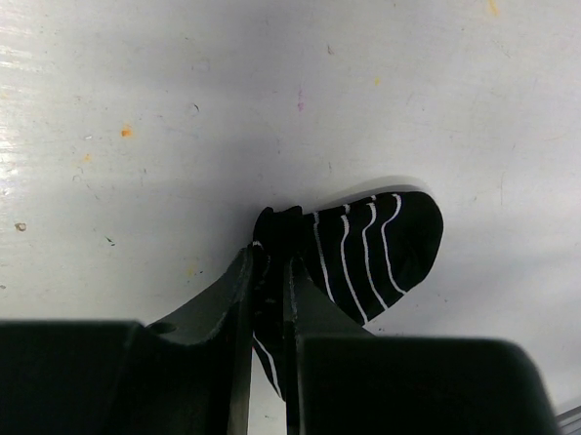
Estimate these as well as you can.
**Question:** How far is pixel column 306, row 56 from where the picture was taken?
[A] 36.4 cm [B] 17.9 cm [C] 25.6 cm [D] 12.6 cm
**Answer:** [D] 12.6 cm

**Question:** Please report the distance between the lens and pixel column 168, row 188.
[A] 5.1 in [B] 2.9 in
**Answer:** [A] 5.1 in

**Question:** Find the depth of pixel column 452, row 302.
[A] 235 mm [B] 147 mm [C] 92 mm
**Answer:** [A] 235 mm

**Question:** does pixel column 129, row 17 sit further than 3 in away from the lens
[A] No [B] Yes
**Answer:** [B] Yes

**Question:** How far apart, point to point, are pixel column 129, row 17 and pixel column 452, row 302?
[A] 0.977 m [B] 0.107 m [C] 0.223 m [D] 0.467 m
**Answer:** [C] 0.223 m

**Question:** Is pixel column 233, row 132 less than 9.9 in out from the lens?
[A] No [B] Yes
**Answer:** [B] Yes

